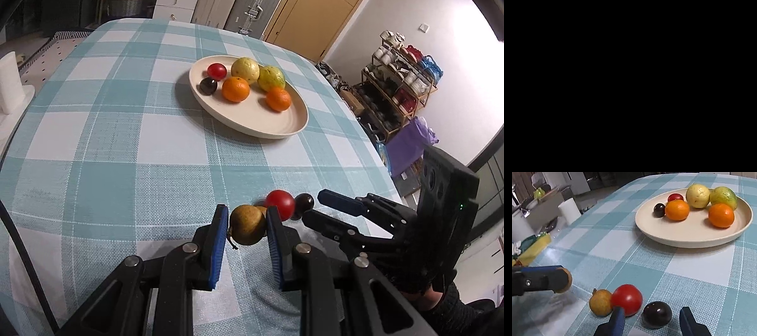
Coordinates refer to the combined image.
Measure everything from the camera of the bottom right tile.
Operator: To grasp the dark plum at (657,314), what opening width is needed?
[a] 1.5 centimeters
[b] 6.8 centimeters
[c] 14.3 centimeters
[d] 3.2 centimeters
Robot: [d] 3.2 centimeters
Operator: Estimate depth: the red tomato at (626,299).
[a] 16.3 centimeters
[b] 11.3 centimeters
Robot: [a] 16.3 centimeters
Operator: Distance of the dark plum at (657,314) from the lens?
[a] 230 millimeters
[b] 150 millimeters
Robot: [b] 150 millimeters
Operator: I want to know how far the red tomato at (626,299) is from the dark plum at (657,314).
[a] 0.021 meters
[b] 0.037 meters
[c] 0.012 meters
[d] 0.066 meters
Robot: [b] 0.037 meters
